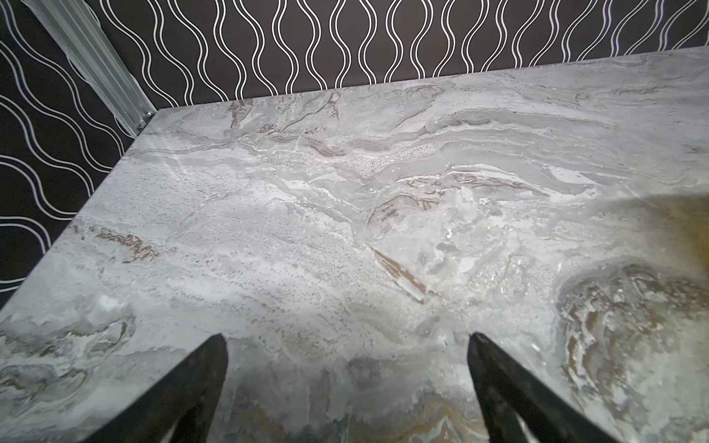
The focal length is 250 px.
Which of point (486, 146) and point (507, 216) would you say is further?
point (486, 146)

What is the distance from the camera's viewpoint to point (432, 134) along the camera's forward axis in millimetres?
282

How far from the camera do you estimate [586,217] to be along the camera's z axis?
19.7 cm

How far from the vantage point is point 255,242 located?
203 mm

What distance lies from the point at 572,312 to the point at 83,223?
39.5 cm

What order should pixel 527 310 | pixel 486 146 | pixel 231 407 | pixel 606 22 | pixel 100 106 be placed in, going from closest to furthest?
pixel 231 407, pixel 527 310, pixel 486 146, pixel 100 106, pixel 606 22

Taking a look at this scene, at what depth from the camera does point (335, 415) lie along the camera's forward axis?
0.129 meters

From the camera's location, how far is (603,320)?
0.489ft

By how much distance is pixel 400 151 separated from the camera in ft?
0.871

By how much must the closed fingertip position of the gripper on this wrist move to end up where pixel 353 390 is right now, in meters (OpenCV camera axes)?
(0.003, 0.041, 0.041)

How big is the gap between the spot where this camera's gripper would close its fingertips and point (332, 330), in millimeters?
66

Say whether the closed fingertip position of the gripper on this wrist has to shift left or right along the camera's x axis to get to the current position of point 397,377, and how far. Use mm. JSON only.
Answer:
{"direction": "right", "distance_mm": 27}

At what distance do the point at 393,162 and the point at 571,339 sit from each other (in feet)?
0.595

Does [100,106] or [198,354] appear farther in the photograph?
[100,106]

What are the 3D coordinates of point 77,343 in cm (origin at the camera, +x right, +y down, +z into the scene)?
(-17.7, 8.1, 16.1)

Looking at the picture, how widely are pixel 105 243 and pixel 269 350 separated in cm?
18.0

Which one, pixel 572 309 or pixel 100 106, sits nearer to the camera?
pixel 572 309

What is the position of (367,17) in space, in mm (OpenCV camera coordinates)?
(25, -256, 351)

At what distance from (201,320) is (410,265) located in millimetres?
147

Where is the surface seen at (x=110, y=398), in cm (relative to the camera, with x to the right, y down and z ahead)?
(-13.6, 10.0, 14.0)

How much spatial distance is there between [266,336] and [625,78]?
51.7cm

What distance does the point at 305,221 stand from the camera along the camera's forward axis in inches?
8.41

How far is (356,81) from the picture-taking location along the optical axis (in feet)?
1.340

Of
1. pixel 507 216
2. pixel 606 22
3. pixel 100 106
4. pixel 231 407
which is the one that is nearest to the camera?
pixel 231 407

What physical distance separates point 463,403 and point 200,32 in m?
0.473

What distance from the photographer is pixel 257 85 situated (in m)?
0.397

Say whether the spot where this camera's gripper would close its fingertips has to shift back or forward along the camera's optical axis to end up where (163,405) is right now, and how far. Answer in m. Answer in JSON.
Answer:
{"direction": "back", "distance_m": 0.030}
